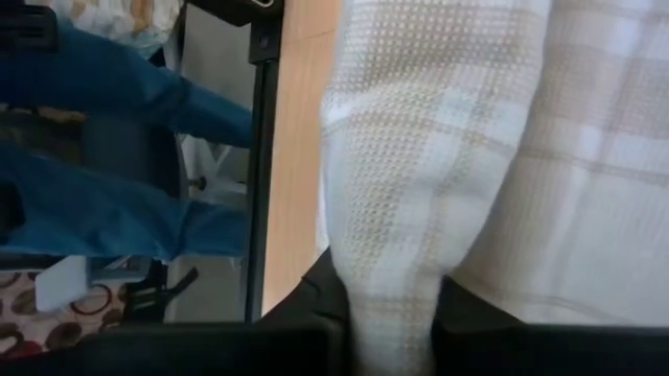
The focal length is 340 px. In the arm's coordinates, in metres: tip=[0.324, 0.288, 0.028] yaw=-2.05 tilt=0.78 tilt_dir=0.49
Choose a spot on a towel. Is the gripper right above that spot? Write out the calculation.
Towel: pixel (391, 303)
Where the gripper would land: (405, 241)
Offset right in the image: about 0.027 m (measured in the arm's xy plane; from this camera angle, the point appears left of the landing spot)
Offset up in the image: about -0.006 m
Image right, in the arm's axes = (cos(yaw), sin(yaw)) = (cos(-2.05), sin(-2.05)) = (-0.461, -0.887)
Image up, in the arm's axes = (-sin(yaw), cos(yaw)) = (0.887, -0.461)
Move = offset right * image right + offset up * image up = 0.027 * (-0.461, -0.887) + (-0.006) * (0.887, -0.461) = (-0.018, -0.021) m
New position = tip + move = (0.324, 0.288) + (-0.018, -0.021) = (0.306, 0.267) m
Length of the move = sqrt((-0.018)^2 + (-0.021)^2) = 0.028 m
Lined up (within 0.02 m)? 0.028 >= 0.02, so no
